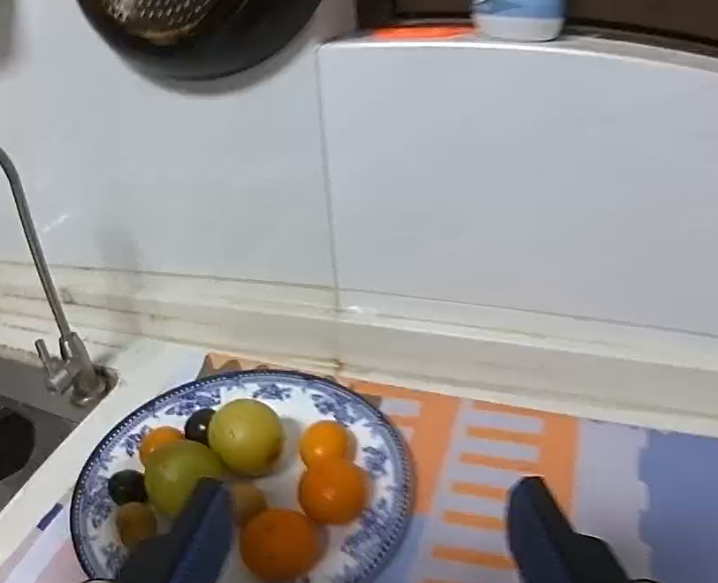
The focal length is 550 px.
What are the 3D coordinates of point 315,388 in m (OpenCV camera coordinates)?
(-0.032, 0.070, 0.391)

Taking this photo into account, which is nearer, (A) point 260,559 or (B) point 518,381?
(A) point 260,559

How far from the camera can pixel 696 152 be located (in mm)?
283

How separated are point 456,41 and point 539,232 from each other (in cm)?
13.6

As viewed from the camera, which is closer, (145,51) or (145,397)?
(145,51)

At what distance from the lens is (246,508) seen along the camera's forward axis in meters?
0.286

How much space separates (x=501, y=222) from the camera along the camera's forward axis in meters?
0.352

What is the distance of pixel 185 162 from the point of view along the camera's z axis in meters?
0.408

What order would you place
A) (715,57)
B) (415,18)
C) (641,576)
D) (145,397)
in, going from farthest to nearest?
(145,397) → (415,18) → (715,57) → (641,576)

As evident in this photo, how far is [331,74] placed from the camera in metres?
0.339

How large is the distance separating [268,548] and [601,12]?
39.8 cm

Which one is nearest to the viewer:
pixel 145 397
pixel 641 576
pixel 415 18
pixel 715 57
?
pixel 641 576

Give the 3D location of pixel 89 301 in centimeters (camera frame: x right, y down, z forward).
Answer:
(-27.3, 0.6, 50.6)

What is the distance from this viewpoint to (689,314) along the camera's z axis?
0.333 metres

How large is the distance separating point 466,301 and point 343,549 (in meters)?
0.198

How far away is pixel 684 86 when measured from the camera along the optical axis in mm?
267

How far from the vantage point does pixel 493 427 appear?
355 millimetres

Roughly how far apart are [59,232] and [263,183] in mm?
256

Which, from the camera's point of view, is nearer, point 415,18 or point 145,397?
point 415,18

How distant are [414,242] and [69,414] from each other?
0.327m

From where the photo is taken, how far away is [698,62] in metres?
0.276

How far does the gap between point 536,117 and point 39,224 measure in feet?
1.585

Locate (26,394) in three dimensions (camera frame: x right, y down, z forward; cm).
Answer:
(-32.5, 9.3, 45.2)
